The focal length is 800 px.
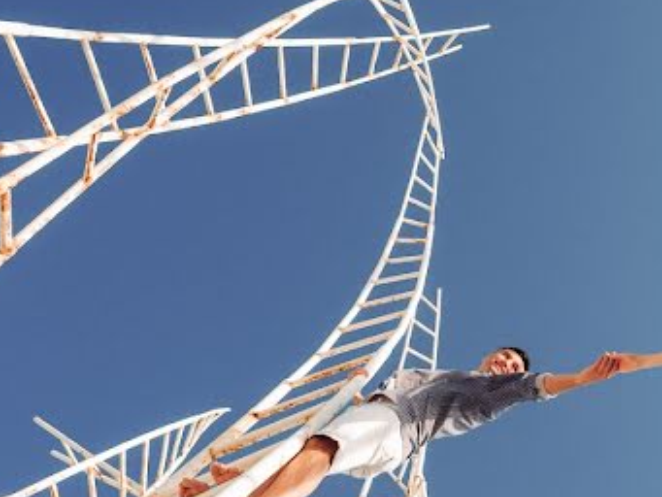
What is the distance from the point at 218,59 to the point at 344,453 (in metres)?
2.69

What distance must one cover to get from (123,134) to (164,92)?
348mm

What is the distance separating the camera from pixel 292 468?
15.5 feet

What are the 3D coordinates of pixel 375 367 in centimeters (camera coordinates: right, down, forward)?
(37, 97, 649)

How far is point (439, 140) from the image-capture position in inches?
435

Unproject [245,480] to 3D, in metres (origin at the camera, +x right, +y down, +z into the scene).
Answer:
(-0.40, 1.13, 3.97)

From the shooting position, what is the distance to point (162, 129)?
540 centimetres

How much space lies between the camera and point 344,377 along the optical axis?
6.72 metres

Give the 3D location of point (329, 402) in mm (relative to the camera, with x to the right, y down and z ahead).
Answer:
(-3, 1035, 5383)

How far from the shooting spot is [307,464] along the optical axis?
477 centimetres

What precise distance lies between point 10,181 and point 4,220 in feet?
0.67

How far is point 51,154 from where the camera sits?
4.70 meters

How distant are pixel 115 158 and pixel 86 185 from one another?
27 cm

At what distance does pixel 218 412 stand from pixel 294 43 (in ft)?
15.5

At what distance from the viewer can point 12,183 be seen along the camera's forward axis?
4.38 meters

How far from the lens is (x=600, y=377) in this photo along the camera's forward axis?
16.7 feet

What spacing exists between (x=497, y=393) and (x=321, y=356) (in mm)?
1800

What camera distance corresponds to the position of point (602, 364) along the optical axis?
16.9 feet
